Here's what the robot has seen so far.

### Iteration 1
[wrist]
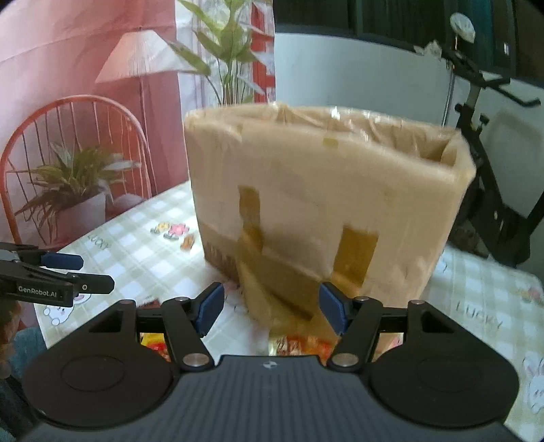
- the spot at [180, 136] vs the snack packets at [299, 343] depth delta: 37.1 cm.
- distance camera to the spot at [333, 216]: 18.5 cm.

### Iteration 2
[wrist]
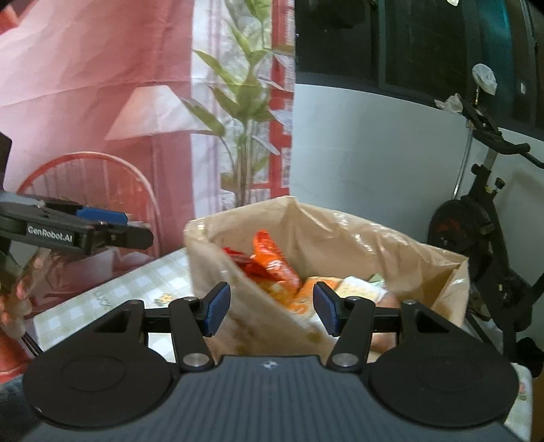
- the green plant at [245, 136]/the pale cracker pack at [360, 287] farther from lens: The green plant.

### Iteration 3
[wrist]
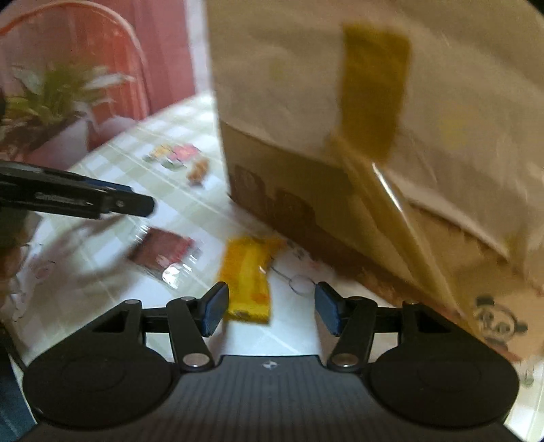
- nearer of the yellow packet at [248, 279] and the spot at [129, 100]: The yellow packet at [248, 279].
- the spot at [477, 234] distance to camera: 8.1 cm.
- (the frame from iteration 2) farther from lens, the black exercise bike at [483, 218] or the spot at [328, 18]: The spot at [328, 18].
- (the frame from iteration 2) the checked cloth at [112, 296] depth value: 46.5 cm.
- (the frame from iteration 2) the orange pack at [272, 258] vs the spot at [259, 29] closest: The orange pack at [272, 258].
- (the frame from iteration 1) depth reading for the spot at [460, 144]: 19.7 cm.
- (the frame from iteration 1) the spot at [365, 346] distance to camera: 6.2 cm.
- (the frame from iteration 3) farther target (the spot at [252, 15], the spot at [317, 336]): The spot at [317, 336].
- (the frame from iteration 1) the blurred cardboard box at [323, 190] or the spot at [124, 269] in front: The blurred cardboard box at [323, 190].
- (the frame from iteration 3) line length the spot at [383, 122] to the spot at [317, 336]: 13.3 cm.
